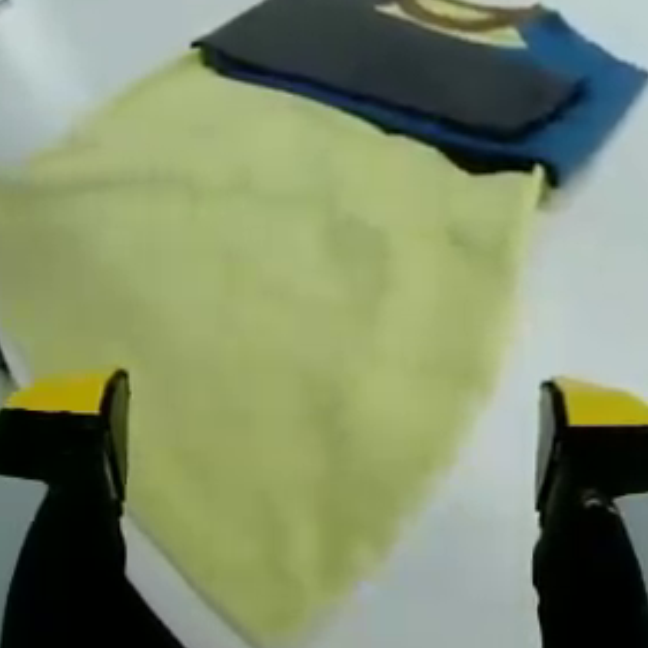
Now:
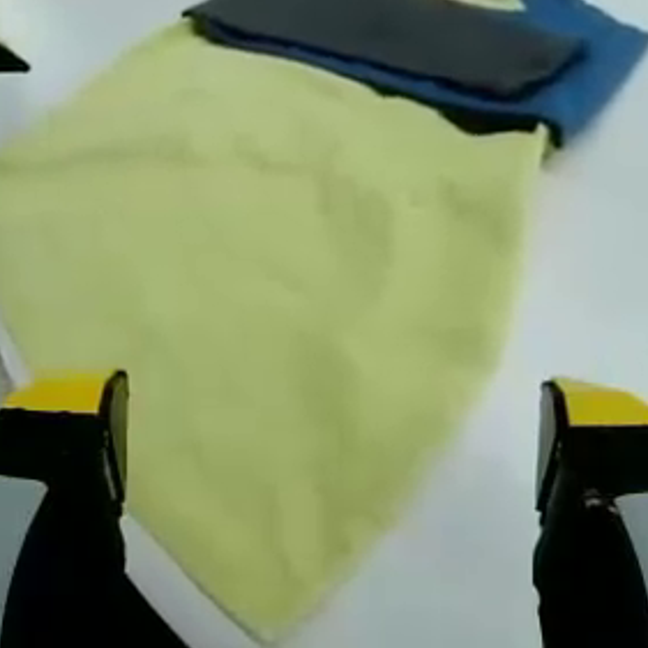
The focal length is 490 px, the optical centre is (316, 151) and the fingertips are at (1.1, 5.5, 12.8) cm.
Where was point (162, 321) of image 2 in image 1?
[166, 344]
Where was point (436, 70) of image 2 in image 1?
[439, 109]
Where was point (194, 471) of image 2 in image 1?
[197, 484]
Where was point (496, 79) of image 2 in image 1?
[497, 119]
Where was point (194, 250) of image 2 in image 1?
[200, 277]
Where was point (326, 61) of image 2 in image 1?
[331, 97]
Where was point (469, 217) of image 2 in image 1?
[468, 254]
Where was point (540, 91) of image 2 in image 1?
[539, 130]
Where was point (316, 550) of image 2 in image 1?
[316, 565]
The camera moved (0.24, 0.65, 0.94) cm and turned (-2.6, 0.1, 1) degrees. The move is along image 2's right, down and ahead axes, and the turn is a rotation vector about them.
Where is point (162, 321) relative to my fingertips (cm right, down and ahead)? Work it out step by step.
In image 1: (166, 344)
Lens distortion: too large to triangulate
Estimated depth ≈ 18.9 cm
Right of the camera ≈ -6.5 cm
Down from the camera ≈ 7.1 cm
From the fingertips = (right, down, depth) - fingertips = (-6.5, 7.1, 18.9) - (1.1, 5.5, 12.8) = (-7.6, 1.6, 6.1) cm
Would the fingertips close on that exact spot? no
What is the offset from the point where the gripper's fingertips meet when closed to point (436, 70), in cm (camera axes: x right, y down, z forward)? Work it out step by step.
In image 1: (439, 109)
Lens distortion: too large to triangulate
Estimated depth ≈ 27.3 cm
Right of the camera ≈ 6.9 cm
Down from the camera ≈ -4.7 cm
From the fingertips = (right, down, depth) - fingertips = (6.9, -4.7, 27.3) - (1.1, 5.5, 12.8) = (5.8, -10.2, 14.5) cm
Would the fingertips close on that exact spot? no
